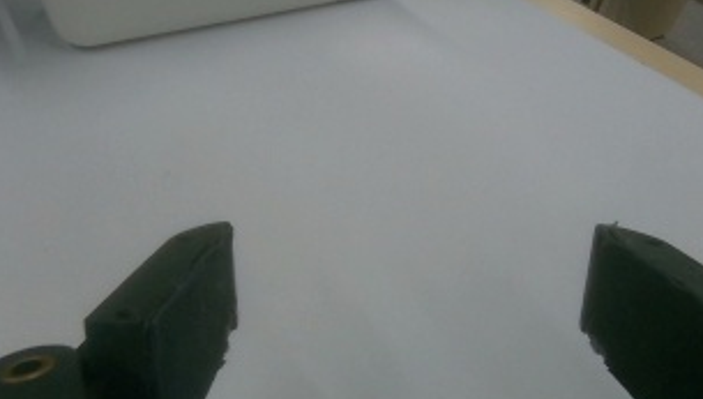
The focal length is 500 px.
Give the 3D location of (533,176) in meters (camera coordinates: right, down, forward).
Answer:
(0.103, -0.013, 0.280)

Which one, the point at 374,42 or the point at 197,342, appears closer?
the point at 197,342

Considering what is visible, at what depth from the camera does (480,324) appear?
0.684 feet

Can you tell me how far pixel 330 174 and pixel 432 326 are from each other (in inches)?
3.95

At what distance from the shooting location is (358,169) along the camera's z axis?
0.272 metres

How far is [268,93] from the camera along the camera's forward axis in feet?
1.035

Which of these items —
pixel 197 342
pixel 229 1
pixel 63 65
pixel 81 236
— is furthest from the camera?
pixel 229 1

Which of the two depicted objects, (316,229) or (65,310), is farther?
(316,229)

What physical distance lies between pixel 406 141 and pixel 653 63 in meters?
0.295

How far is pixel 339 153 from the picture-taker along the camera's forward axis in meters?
0.280

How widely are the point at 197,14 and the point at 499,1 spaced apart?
261 millimetres

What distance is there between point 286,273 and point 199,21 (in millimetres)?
222

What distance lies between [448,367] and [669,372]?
12.6 cm

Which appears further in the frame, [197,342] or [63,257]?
[63,257]

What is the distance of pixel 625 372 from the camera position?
0.277 ft

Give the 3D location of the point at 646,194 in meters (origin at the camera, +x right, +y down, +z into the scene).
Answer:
(0.166, -0.002, 0.277)

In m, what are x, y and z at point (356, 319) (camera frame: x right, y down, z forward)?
(0.002, 0.050, 0.205)

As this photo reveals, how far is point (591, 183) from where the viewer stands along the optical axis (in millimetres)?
280

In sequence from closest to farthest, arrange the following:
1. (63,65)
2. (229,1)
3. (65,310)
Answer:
(65,310), (63,65), (229,1)

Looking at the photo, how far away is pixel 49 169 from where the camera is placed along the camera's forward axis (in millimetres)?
253

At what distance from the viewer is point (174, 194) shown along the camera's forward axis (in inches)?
9.72

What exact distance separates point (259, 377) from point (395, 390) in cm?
5.1

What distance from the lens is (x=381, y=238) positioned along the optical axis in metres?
0.237
